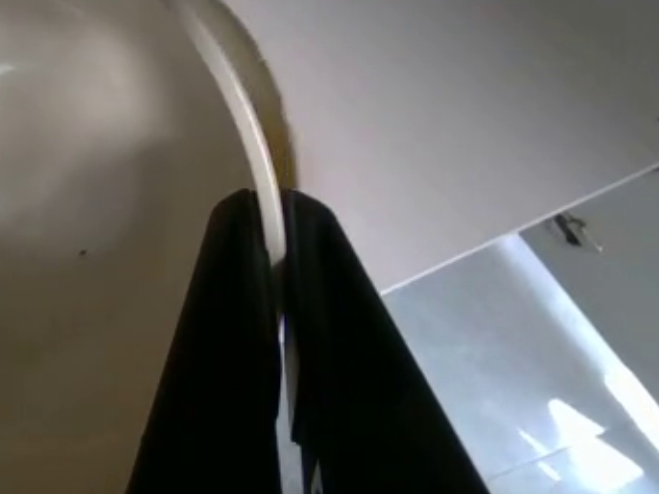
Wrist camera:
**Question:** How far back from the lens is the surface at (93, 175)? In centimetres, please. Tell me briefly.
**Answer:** Relative to the camera, the surface at (93, 175) sits at a depth of 16.5cm.

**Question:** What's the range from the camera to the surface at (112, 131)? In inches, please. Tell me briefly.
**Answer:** Seen from the camera, the surface at (112, 131) lies at a depth of 6.3in.

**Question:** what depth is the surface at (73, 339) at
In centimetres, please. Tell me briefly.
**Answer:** The camera sees the surface at (73, 339) at a depth of 16.6cm.

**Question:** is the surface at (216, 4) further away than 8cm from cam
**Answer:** Yes.

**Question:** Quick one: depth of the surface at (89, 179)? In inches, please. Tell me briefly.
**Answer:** The surface at (89, 179) appears at a camera distance of 6.5in.

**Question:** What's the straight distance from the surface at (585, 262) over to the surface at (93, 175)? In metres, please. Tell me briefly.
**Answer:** The estimated distance from the surface at (93, 175) to the surface at (585, 262) is 0.321m.

